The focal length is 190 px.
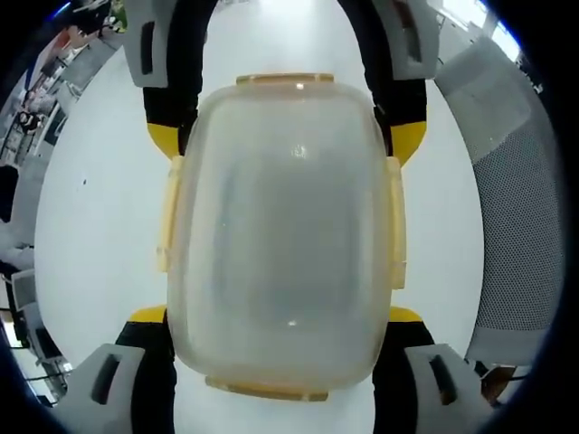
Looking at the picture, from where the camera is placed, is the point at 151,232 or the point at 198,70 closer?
the point at 198,70

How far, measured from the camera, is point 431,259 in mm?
136

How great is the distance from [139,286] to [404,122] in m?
0.257

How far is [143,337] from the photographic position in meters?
0.054

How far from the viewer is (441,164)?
15.0cm

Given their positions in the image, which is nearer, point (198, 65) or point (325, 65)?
point (198, 65)

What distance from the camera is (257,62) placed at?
0.194 m

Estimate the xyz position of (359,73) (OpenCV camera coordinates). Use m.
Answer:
(0.097, -0.186, 0.178)

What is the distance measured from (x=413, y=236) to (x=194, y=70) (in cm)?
19.5

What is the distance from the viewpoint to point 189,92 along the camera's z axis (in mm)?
69

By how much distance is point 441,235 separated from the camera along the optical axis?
138 mm

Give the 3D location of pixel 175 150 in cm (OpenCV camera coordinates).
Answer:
(-6.4, -4.0, 9.4)

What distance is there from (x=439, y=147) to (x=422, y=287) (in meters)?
0.153

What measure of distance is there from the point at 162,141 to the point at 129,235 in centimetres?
14.6

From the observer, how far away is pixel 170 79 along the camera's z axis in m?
0.056

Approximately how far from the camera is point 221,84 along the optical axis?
0.627 feet

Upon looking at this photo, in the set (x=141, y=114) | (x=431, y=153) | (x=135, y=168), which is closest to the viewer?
(x=431, y=153)

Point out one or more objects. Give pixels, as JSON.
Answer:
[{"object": "lidded clear container", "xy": [282, 237]}]
